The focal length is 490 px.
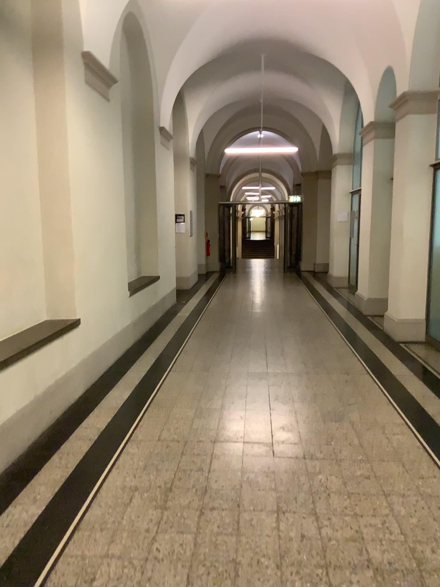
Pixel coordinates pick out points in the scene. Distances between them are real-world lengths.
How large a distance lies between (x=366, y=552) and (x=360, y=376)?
8.49 feet

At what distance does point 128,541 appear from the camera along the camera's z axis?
232cm

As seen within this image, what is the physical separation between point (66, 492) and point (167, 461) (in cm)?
64

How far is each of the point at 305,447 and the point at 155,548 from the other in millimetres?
1329

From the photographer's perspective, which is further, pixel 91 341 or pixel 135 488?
pixel 91 341

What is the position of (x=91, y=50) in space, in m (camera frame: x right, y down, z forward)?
(-1.20, -2.23, 4.61)

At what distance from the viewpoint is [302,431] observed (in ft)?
11.5

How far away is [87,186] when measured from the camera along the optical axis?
14.7ft

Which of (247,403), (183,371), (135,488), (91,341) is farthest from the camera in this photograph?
(183,371)

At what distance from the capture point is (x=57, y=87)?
162 inches

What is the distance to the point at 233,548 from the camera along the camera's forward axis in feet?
7.44

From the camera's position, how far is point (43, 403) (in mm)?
3615

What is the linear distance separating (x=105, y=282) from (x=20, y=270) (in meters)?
1.23

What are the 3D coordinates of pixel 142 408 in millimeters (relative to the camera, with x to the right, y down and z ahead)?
(-626, 984, 3967)

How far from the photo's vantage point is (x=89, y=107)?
4543 millimetres

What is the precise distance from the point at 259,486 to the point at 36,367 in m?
1.76

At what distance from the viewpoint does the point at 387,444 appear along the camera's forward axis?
331cm

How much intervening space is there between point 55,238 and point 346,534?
3.16 m

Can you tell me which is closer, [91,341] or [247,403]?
[247,403]

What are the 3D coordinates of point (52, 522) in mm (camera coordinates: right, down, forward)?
(-840, 1190, 2463)

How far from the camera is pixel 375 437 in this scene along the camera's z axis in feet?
11.2

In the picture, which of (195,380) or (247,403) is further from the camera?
(195,380)

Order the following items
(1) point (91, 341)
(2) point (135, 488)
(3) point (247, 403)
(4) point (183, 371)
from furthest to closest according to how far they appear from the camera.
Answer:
(4) point (183, 371)
(1) point (91, 341)
(3) point (247, 403)
(2) point (135, 488)
